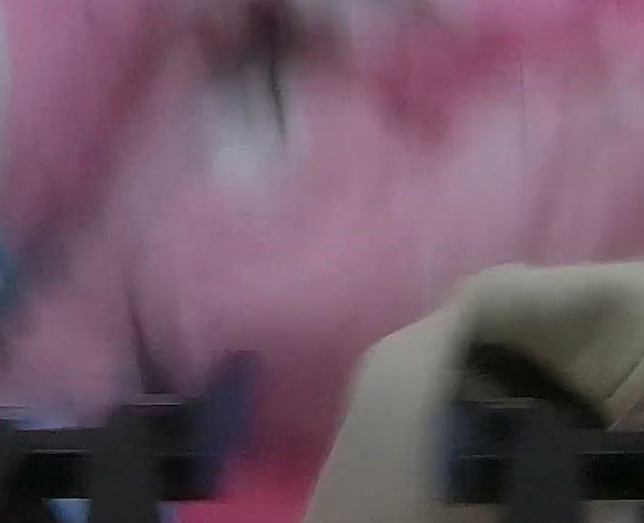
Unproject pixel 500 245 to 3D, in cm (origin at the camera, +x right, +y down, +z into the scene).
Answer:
(11.3, -1.0, 43.3)

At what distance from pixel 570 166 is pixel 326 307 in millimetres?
189

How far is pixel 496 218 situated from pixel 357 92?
0.595 feet

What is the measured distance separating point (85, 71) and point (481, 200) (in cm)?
29.8

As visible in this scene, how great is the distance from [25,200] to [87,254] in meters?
0.062

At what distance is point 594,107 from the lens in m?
0.462

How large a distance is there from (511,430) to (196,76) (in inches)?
19.24

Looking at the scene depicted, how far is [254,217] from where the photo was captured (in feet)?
1.606

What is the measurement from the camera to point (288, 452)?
1.610 feet

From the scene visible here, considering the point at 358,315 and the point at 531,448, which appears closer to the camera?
the point at 531,448

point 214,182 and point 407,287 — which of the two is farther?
point 214,182

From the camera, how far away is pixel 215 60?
1.789 ft

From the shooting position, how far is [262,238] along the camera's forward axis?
471mm

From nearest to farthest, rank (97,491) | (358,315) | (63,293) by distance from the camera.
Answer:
1. (97,491)
2. (358,315)
3. (63,293)

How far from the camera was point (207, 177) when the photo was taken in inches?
19.98

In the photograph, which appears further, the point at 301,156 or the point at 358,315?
the point at 301,156

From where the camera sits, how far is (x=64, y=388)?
480mm

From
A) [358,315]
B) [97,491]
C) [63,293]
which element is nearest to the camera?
[97,491]

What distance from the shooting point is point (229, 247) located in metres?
0.474

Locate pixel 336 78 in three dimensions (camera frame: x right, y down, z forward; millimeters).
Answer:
(11, -150, 561)

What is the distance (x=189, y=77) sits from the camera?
53.6 centimetres

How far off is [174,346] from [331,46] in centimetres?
27.6

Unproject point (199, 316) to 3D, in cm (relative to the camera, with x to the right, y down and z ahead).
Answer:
(-8.0, 3.6, 45.4)
